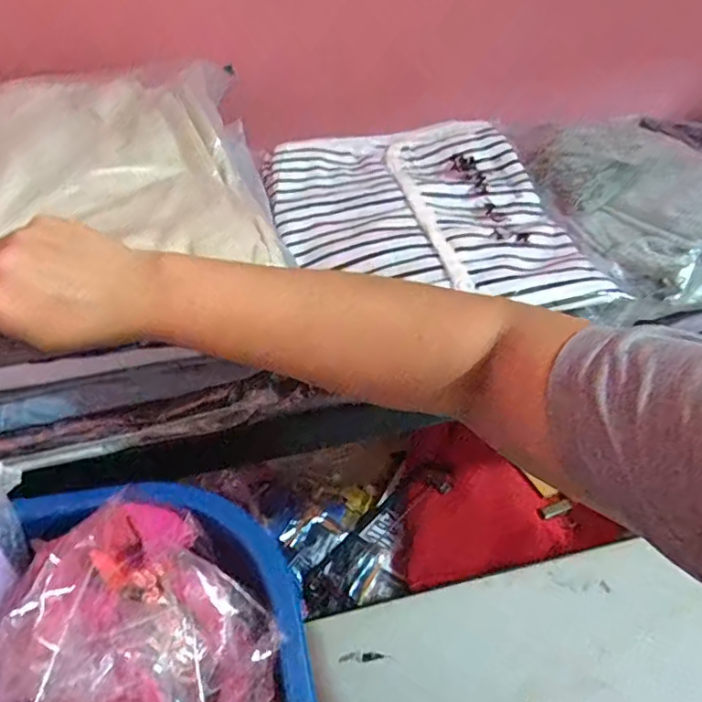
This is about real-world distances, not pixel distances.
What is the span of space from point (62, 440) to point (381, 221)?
31.4 centimetres

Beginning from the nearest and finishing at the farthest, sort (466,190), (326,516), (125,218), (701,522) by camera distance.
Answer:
(701,522)
(125,218)
(466,190)
(326,516)

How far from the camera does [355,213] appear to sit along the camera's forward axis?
519 millimetres

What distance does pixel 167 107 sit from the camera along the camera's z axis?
1.668ft

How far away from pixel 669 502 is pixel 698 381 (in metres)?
0.052

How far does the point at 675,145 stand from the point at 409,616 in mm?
564

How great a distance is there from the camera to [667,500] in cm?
23.3

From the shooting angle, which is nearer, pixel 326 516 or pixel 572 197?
pixel 572 197

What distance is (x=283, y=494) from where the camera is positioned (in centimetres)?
115.6

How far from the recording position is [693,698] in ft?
1.587

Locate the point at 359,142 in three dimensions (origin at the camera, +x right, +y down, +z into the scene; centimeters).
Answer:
(0.9, -22.7, 60.8)

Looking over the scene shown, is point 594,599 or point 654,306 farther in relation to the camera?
point 594,599

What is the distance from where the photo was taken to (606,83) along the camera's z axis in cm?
72.6

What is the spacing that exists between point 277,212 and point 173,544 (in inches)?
13.62

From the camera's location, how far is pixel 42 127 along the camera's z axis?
1.608 feet

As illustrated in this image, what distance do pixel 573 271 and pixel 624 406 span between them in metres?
0.231

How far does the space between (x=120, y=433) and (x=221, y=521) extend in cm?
17.0

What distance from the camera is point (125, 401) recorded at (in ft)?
1.372

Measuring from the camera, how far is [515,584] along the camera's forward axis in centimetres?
57.4

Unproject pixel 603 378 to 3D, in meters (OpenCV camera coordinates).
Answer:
(0.119, 0.013, 0.264)

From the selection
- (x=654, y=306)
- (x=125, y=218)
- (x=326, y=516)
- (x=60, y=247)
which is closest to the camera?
(x=60, y=247)

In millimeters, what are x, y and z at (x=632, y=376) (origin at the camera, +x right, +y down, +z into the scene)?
(129, 12, 257)

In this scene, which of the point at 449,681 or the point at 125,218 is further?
the point at 449,681
